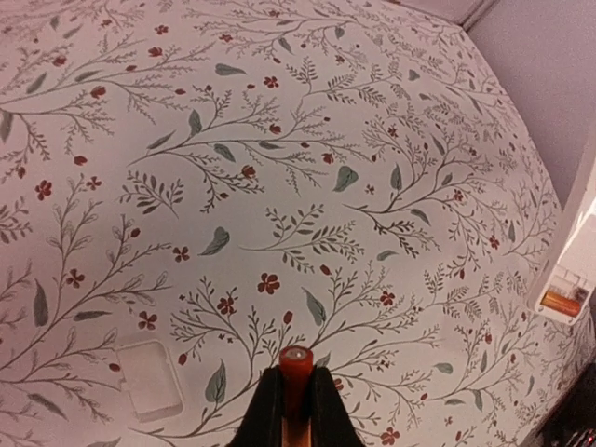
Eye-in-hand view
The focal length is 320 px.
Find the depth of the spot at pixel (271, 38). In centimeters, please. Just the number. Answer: 33.1
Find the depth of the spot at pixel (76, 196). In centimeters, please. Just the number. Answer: 20.8
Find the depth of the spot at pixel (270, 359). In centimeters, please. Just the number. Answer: 21.5
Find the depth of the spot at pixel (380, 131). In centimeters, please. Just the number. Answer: 32.8
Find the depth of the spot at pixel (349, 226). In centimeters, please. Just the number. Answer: 27.3
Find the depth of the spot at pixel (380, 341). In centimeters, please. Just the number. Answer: 24.6
